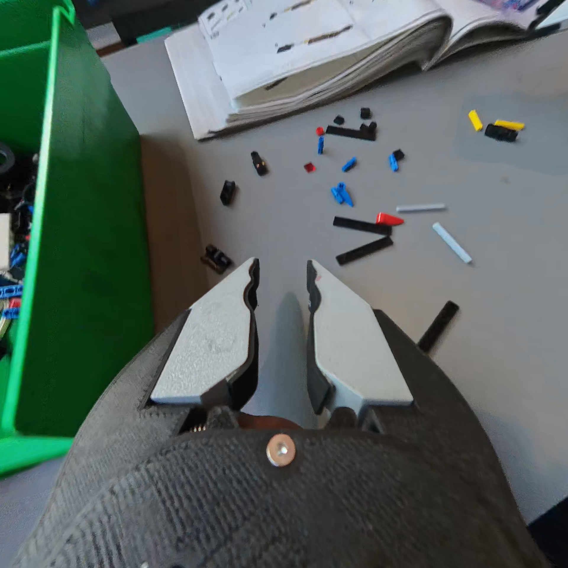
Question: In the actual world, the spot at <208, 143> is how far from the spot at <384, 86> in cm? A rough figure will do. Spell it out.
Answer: twenty centimetres

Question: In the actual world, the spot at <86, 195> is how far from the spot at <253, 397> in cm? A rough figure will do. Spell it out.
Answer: sixteen centimetres

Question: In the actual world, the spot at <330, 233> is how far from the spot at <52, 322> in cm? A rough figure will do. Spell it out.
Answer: eighteen centimetres

